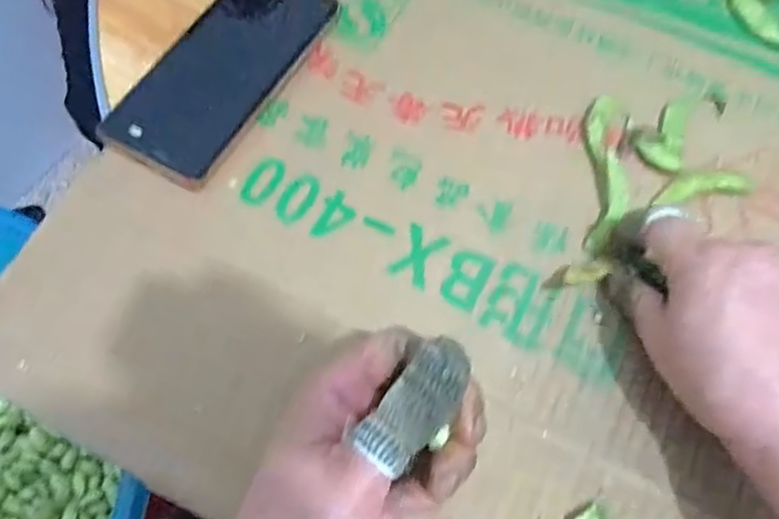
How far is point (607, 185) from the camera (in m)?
0.367
